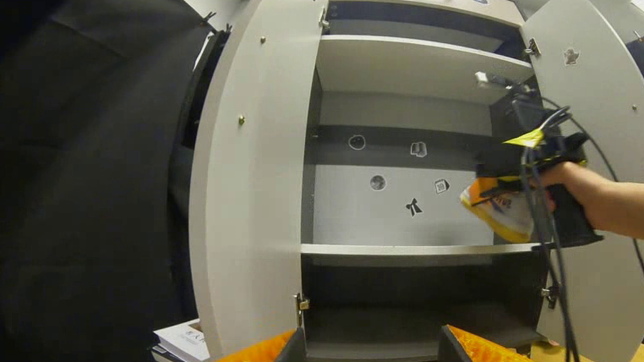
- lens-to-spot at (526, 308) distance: 37 cm.
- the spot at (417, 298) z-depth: 57 cm.
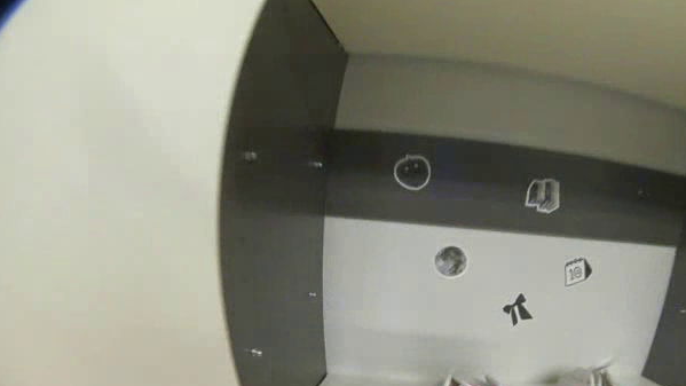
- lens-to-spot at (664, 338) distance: 31 cm.
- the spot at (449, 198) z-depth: 40 cm.
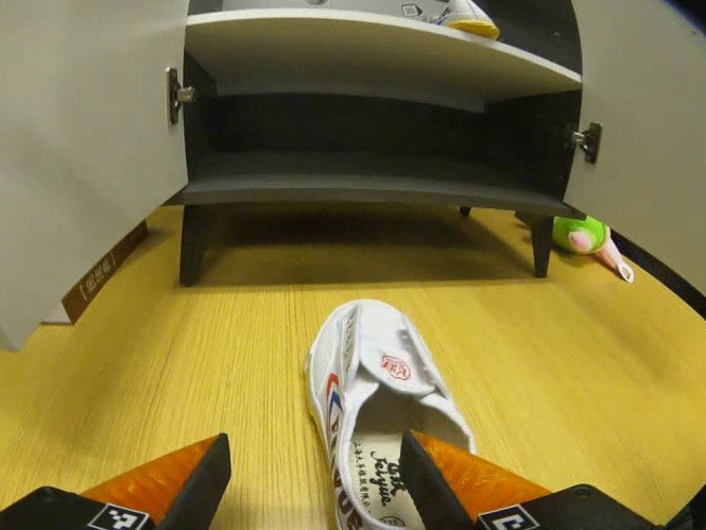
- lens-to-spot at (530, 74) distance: 31 cm.
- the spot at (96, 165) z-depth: 13 cm.
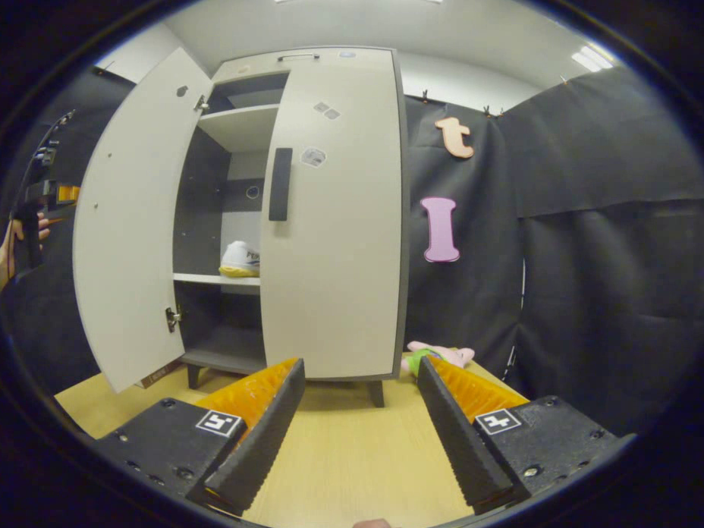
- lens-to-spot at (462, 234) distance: 91 cm.
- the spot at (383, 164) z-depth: 41 cm.
